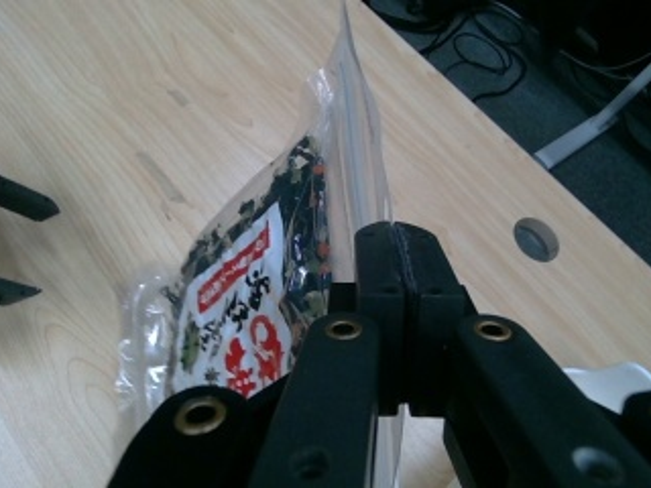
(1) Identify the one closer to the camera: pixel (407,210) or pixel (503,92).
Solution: Pixel (407,210)
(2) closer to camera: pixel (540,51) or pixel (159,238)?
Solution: Pixel (159,238)
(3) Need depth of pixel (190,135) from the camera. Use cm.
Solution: 40.3 cm
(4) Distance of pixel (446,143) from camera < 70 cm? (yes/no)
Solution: Yes
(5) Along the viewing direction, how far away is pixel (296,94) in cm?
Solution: 45.0 cm
